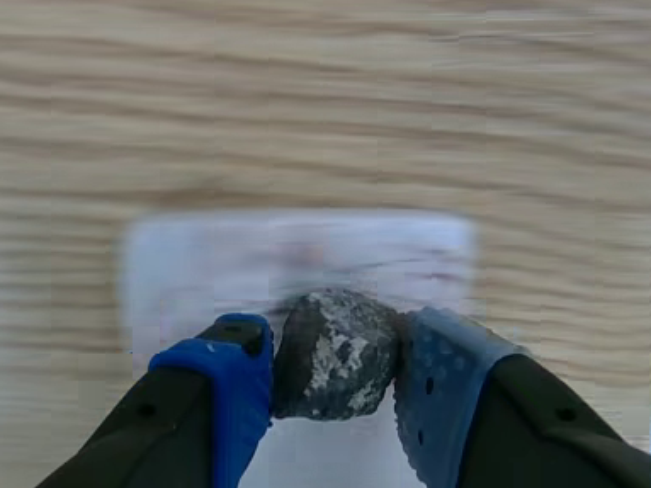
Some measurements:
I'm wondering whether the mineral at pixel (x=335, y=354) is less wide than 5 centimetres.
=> yes
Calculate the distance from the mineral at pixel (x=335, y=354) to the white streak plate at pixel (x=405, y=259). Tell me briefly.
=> roughly 2.1 centimetres
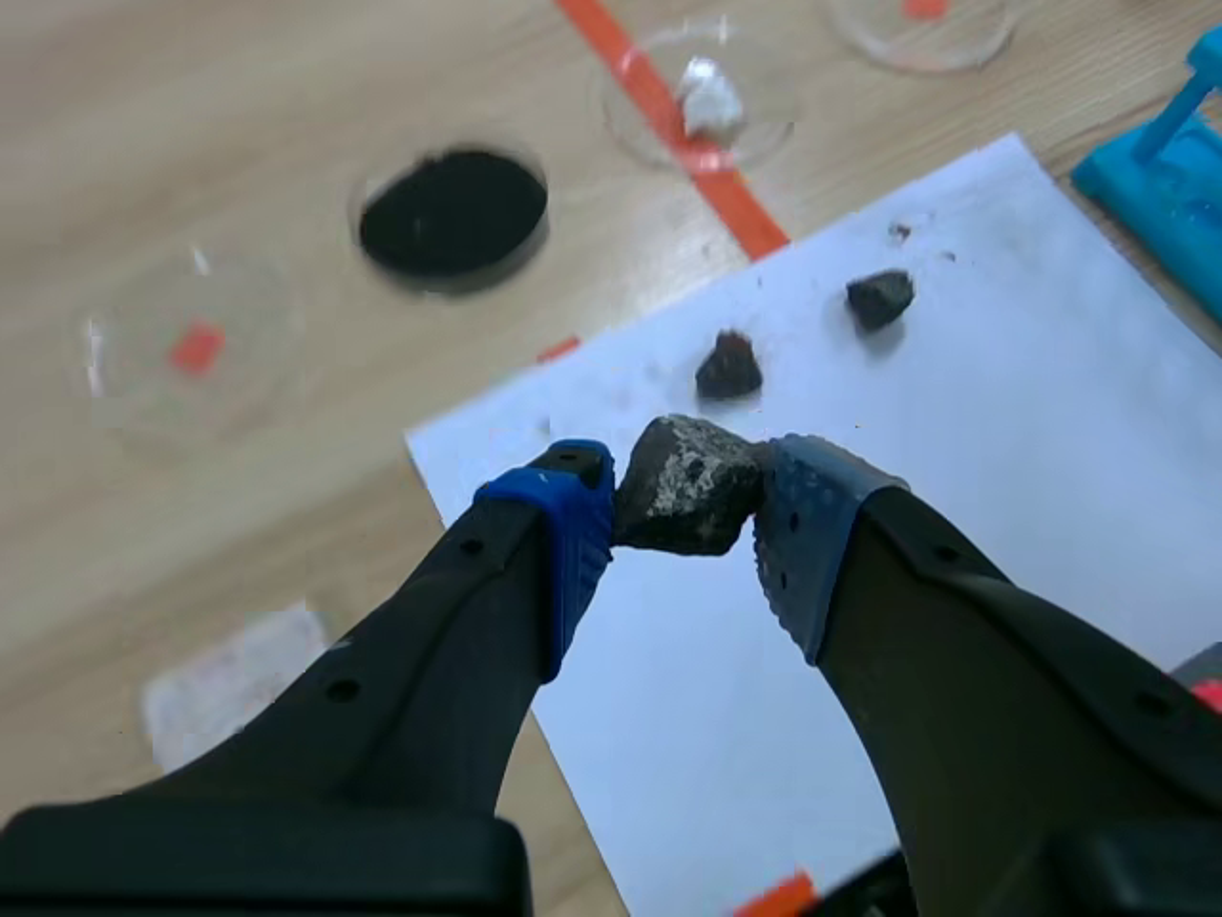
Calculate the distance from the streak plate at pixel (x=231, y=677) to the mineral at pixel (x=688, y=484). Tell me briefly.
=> roughly 19.6 centimetres
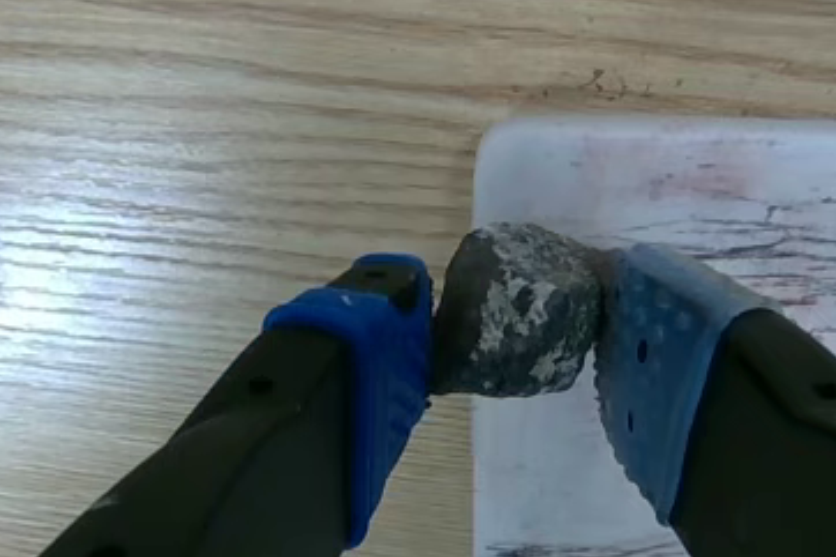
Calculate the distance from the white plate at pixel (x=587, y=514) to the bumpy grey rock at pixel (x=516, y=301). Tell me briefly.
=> roughly 3.7 centimetres
